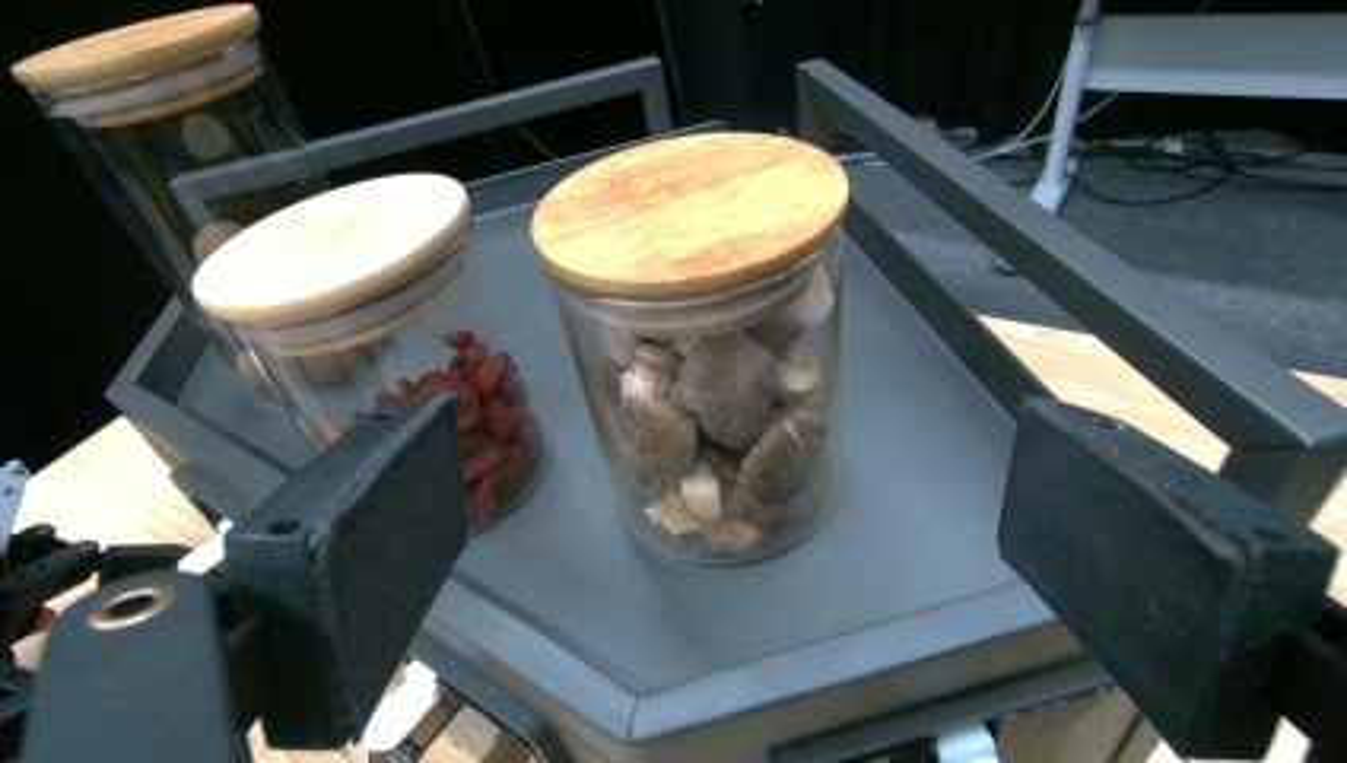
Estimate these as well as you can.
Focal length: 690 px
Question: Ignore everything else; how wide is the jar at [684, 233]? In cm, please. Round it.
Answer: 6

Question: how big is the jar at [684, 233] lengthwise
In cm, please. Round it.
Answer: 11

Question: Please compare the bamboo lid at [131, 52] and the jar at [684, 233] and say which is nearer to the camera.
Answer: jar

